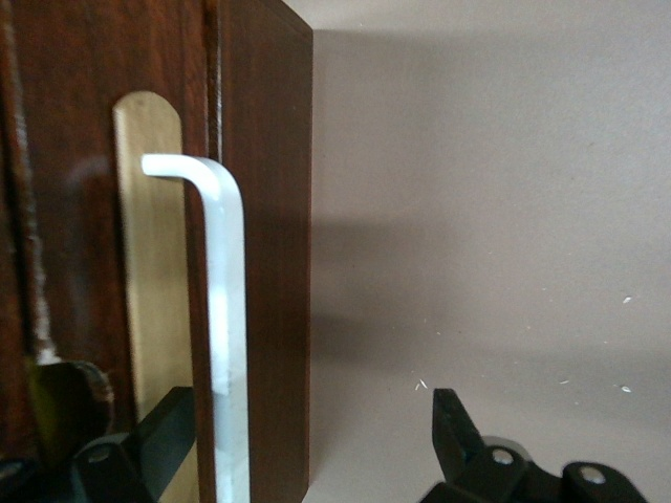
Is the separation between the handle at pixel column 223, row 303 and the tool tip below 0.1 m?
Yes.
